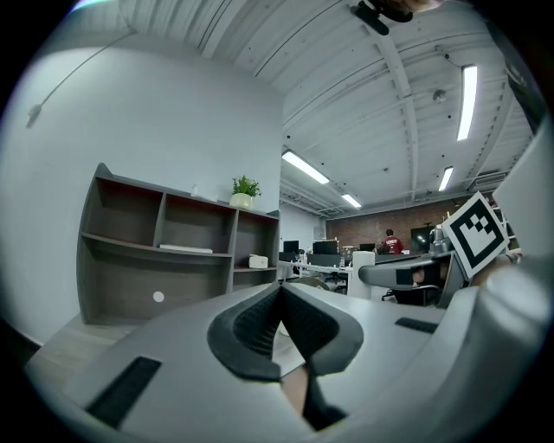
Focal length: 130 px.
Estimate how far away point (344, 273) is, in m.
2.95
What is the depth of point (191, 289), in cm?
49.1
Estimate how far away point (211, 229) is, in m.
0.59
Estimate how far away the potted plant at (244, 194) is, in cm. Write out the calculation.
Actual size ≈ 13.8 cm
Endpoints: (242, 207), (248, 179)
Apparent size = sqrt((248 - 242)^2 + (207 - 179)^2) = 29 px
Distance from the camera = focal length * actual size / apparent size = 130 * 13.8 / 29 = 61.9 cm
